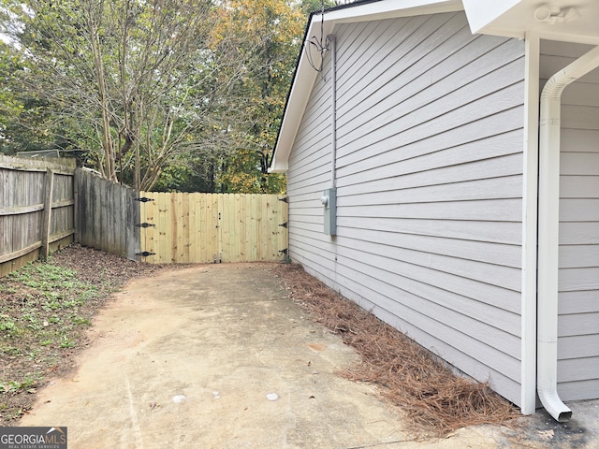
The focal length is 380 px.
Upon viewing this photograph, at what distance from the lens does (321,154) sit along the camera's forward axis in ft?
21.0

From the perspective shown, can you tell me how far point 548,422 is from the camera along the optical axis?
6.78ft

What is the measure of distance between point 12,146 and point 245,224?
32.1ft

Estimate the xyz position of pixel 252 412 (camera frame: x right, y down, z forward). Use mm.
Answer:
(-281, 1114, 2271)

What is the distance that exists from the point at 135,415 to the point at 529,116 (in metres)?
2.84

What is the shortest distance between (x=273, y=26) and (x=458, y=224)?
11.7 m

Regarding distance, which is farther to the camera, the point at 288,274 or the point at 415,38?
the point at 288,274

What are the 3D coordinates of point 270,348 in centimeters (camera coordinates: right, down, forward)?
(-25, 110, 338)

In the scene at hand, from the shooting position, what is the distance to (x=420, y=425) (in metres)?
2.13

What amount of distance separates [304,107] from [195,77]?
4536 millimetres

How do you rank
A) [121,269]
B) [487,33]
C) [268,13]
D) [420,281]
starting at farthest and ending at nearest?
[268,13]
[121,269]
[420,281]
[487,33]

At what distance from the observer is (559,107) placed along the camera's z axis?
84.2 inches

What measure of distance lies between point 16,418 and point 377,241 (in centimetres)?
332

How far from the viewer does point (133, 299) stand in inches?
204

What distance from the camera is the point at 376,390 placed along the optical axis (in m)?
2.59

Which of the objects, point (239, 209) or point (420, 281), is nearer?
point (420, 281)

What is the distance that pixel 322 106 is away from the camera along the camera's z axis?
6.32 m

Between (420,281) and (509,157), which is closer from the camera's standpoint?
(509,157)

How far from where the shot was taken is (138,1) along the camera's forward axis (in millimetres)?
7363

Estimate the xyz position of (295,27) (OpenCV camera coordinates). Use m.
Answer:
(-0.14, -6.41, 12.45)

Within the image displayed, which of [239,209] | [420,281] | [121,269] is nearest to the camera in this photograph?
[420,281]

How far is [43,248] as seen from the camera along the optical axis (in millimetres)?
5840

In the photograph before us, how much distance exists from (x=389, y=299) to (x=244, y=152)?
1073cm
